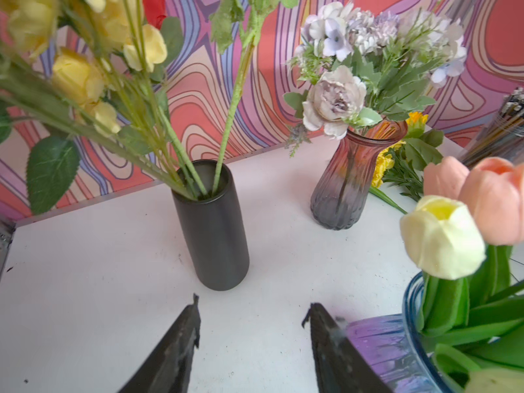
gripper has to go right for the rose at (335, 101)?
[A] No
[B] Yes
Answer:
B
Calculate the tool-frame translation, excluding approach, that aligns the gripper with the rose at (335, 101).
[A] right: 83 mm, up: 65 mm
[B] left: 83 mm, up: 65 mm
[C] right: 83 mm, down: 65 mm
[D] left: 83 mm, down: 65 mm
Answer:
A
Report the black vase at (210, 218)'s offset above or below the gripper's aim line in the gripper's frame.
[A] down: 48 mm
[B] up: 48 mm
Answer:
A
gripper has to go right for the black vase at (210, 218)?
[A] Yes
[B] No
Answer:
B
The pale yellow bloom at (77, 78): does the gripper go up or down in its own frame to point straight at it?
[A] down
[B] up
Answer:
B
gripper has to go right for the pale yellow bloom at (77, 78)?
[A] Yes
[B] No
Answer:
B
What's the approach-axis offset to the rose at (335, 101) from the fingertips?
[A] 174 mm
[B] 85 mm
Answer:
A
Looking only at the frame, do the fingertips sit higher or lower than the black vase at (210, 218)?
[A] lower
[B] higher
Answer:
A
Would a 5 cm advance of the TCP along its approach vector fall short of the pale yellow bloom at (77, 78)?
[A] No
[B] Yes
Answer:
B
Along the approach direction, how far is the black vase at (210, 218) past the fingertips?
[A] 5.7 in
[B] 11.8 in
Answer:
A
